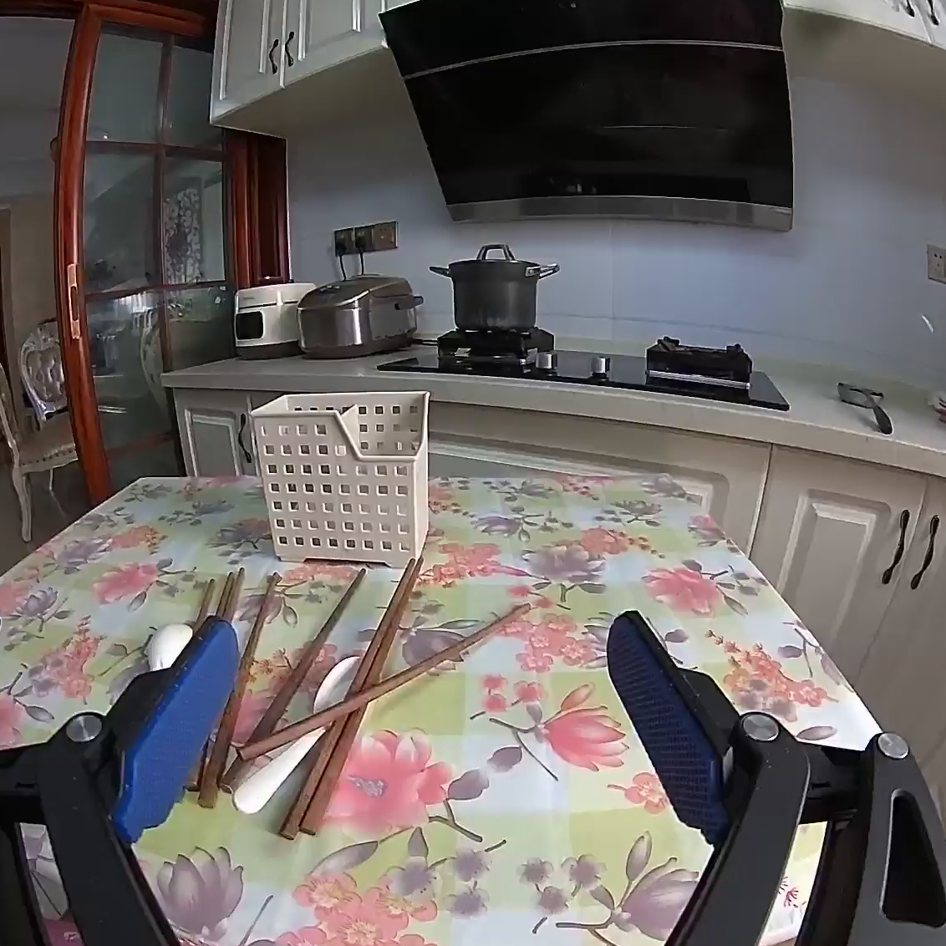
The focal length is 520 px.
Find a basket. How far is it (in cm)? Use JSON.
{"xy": [343, 465], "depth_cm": 44.0}
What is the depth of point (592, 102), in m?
0.868
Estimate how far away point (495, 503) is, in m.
0.611
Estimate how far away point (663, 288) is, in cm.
115.1
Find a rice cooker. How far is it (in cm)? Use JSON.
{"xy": [264, 310], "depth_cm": 139.5}
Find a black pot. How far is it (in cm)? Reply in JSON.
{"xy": [492, 291], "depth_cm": 103.7}
